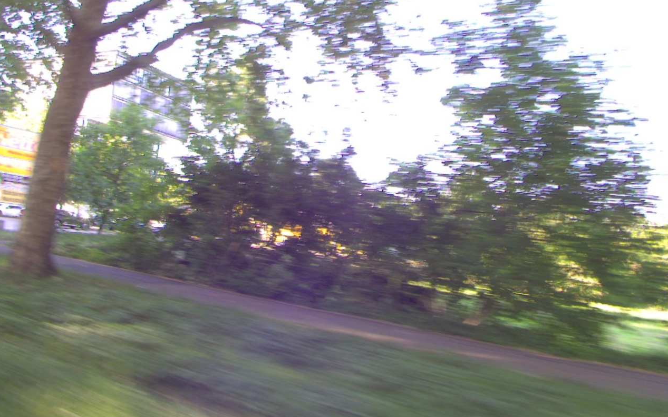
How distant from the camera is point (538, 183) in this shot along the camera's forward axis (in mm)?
12406

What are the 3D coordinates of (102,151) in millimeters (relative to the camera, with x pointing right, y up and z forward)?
(-12163, 2842, 27280)

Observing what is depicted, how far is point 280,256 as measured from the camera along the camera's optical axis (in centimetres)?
1483

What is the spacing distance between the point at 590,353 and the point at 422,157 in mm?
6076

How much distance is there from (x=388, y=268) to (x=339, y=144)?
393 centimetres

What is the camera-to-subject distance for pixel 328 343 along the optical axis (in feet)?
24.1

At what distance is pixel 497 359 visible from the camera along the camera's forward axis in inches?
306

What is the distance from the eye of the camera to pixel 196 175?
16744 mm

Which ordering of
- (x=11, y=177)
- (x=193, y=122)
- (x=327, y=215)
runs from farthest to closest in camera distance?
(x=11, y=177) > (x=193, y=122) > (x=327, y=215)

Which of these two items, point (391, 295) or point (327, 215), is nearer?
point (391, 295)

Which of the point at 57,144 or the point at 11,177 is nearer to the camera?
the point at 57,144

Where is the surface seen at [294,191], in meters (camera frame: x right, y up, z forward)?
(-1.08, 0.43, 14.39)

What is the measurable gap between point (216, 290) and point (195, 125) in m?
7.73

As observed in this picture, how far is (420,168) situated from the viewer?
1394cm

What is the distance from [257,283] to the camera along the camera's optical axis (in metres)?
14.1

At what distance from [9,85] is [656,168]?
25.0 meters

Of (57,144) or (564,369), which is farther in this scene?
(57,144)

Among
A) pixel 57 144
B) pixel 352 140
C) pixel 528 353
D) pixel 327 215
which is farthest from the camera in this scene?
pixel 327 215

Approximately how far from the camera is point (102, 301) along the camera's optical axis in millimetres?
7793

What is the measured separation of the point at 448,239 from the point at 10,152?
19773 mm

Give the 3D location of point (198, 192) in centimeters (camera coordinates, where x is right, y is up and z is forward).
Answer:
(-426, 47, 1633)

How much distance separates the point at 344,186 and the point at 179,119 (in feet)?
20.6

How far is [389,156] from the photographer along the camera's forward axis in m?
15.8
